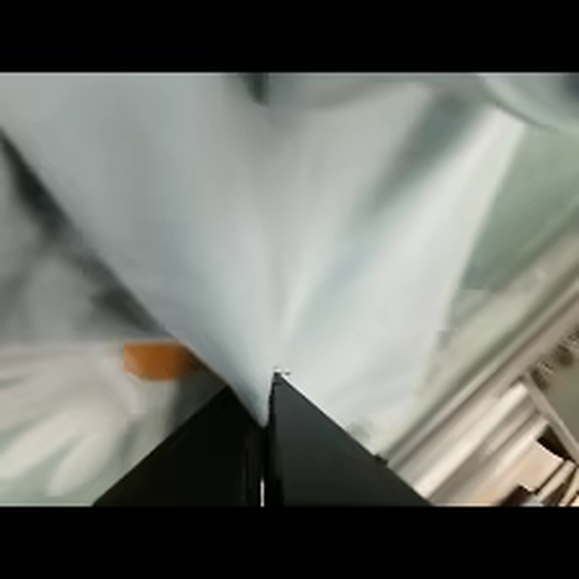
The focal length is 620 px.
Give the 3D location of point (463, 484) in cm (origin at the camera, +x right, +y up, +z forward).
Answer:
(13.3, -12.7, 42.6)

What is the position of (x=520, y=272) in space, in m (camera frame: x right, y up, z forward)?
(0.116, 0.012, 0.288)

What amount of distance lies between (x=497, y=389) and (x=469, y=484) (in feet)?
0.415

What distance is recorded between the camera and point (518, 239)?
26.4cm

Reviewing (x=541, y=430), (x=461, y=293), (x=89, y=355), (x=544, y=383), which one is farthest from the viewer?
(x=541, y=430)

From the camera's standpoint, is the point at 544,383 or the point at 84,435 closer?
the point at 84,435

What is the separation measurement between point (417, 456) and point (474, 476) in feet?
0.404

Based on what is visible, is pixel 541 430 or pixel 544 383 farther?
pixel 541 430

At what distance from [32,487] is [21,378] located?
4.0 centimetres

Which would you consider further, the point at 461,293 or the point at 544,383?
the point at 544,383

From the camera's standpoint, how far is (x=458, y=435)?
14.13 inches

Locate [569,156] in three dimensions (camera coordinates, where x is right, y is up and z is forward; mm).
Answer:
(121, 58, 250)

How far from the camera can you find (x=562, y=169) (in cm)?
25.3

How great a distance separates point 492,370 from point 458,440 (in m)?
0.056

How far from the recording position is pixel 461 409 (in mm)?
339

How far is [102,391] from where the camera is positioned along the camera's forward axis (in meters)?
0.159

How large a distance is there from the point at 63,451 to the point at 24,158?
0.286ft

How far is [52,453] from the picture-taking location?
0.162 metres

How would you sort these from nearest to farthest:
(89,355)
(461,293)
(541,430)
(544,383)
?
(89,355)
(461,293)
(544,383)
(541,430)

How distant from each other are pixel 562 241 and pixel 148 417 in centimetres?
22.1

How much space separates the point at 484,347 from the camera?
313 millimetres

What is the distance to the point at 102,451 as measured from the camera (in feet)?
0.570

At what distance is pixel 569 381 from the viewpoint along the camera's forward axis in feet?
1.052
